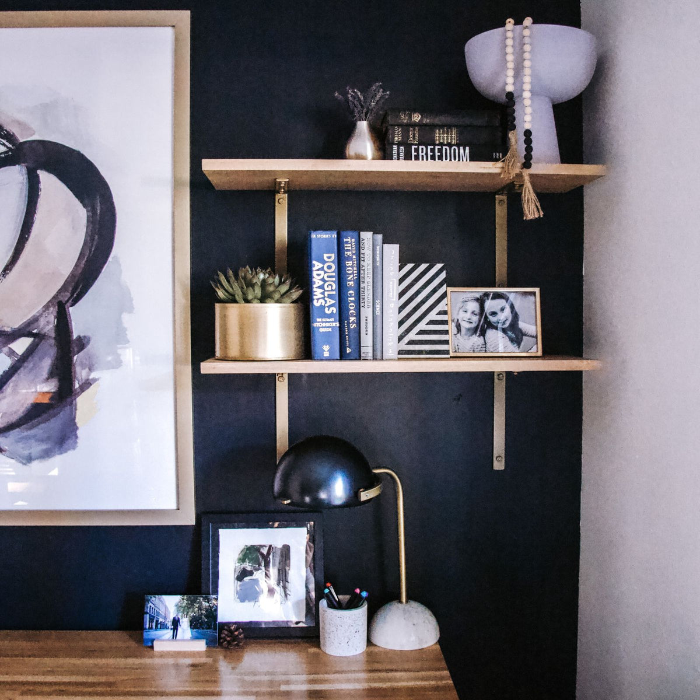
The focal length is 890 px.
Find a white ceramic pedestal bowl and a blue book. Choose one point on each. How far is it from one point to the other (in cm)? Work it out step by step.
White ceramic pedestal bowl: at (548, 74), depth ≈ 149.2 cm
Blue book: at (349, 294), depth ≈ 147.7 cm
Gap in the image plane ≈ 49.6 cm
Depth gap = 149.2 - 147.7 = 1.5 cm
Distance = sqrt(gap in the image plane^2 + depth gap^2) = sqrt(49.6^2 + 1.5^2) = 49.6 cm
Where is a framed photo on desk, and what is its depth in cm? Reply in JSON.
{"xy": [265, 571], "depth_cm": 161.6}
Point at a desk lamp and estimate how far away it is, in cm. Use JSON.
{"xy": [349, 487], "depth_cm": 145.1}
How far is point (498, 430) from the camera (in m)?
1.638
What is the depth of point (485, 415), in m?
1.644
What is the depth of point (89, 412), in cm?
160.1
